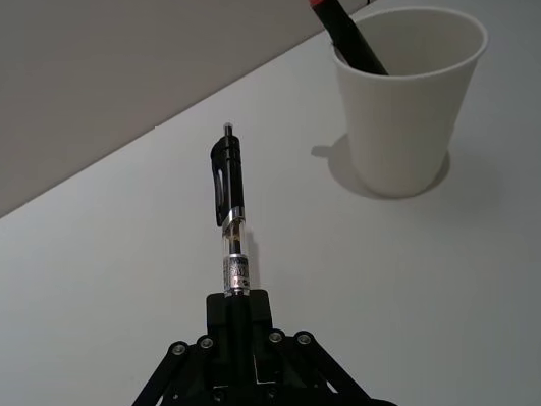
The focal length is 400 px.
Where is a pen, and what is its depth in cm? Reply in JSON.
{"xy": [347, 38], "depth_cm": 25.6}
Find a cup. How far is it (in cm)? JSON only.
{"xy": [401, 113], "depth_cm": 24.0}
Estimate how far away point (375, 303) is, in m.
0.25
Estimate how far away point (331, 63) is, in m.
0.47
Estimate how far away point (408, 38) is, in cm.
28.3
